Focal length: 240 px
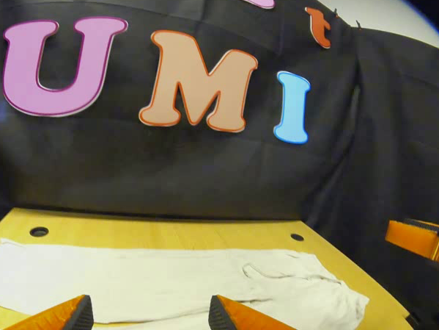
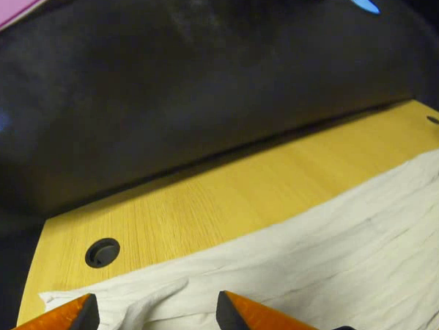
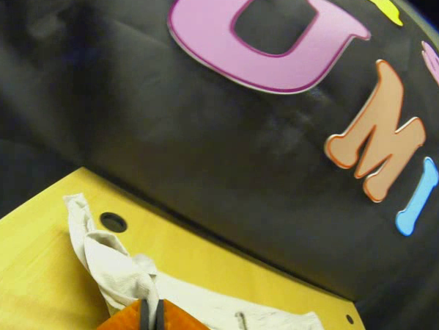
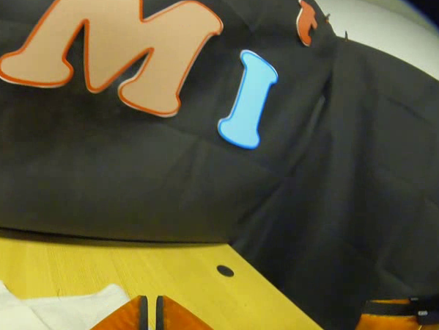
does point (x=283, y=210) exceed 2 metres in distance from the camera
No
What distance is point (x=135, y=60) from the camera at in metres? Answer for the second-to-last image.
0.339 metres, roughly.
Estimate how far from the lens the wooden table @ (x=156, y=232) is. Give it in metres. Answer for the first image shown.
0.606 metres.
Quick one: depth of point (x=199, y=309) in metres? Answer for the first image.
0.340 metres from the camera.
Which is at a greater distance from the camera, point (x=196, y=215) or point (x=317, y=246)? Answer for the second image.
Point (x=196, y=215).
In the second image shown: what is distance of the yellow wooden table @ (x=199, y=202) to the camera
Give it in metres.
0.322 metres or so.
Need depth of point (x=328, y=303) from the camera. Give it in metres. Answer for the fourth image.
Roughly 0.615 metres.
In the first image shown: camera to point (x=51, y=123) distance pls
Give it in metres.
Around 0.505 metres.
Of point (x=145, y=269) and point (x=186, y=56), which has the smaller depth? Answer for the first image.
I'd say point (x=145, y=269).
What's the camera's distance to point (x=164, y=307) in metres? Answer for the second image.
Close to 0.173 metres.
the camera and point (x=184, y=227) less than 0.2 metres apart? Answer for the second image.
No
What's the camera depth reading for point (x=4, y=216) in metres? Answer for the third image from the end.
Maybe 0.257 metres.
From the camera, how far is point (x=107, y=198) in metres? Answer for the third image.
It's 0.427 metres away.
